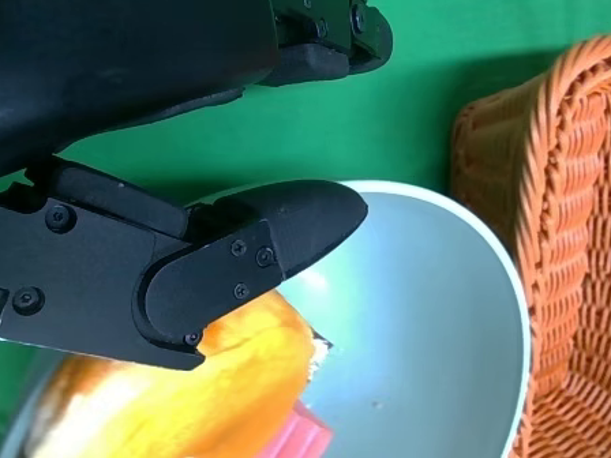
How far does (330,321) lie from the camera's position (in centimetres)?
27.1

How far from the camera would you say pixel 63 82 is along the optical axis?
0.069 meters

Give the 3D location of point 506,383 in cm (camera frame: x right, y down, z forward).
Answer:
(8.4, 6.4, 22.5)

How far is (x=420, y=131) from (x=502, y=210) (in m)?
0.059

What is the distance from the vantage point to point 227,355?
0.457 feet

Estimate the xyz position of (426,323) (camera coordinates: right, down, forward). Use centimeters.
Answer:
(5.8, 4.5, 25.9)

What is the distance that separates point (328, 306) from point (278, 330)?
0.113 metres

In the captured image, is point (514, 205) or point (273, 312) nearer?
point (273, 312)

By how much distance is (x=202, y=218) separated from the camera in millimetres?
122

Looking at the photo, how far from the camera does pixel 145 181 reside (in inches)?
7.83

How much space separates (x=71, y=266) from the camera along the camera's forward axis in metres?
0.097

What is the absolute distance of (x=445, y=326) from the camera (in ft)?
0.830

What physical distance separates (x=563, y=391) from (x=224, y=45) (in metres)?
0.354

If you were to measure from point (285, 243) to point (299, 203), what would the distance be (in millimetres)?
11

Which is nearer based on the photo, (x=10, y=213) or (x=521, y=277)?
(x=10, y=213)

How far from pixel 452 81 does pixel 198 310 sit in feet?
0.621

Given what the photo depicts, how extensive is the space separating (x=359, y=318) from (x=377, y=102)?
0.349ft

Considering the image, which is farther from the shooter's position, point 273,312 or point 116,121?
point 273,312

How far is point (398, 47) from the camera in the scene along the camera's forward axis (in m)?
0.235

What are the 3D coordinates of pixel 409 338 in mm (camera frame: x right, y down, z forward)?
(52, 54, 268)

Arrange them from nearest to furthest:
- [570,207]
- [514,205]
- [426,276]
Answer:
[514,205], [426,276], [570,207]

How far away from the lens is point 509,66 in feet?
0.882

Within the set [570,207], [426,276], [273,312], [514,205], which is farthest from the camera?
[570,207]
